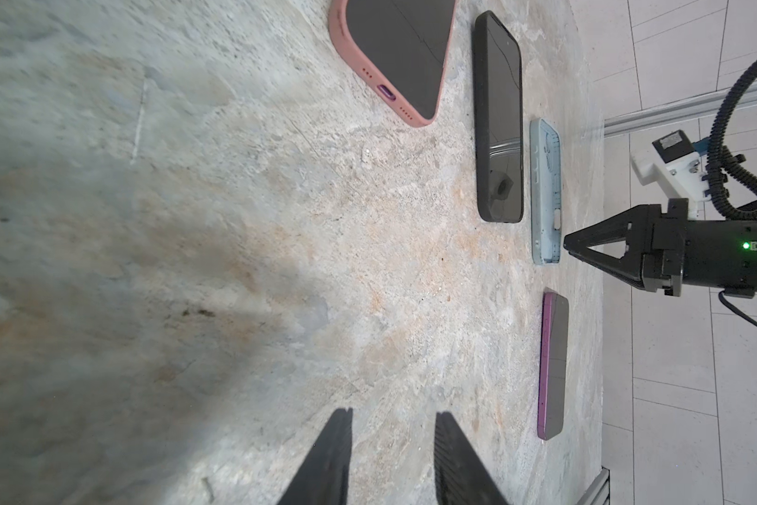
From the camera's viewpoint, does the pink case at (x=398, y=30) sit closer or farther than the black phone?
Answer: closer
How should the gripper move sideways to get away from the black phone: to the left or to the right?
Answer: left
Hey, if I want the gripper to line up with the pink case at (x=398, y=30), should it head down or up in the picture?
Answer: up
